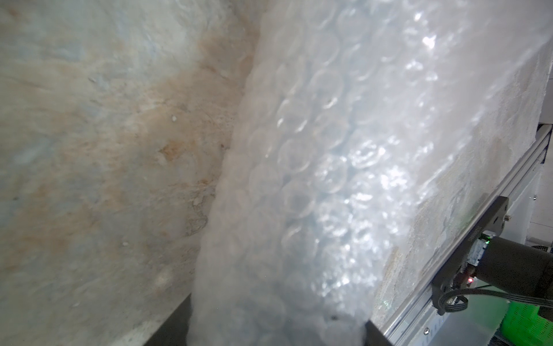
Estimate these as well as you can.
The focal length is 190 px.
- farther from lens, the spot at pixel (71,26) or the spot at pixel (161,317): the spot at pixel (161,317)
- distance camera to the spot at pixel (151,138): 3.0 in
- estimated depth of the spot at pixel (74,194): 2.8 in
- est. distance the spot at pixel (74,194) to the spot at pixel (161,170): 1.1 in
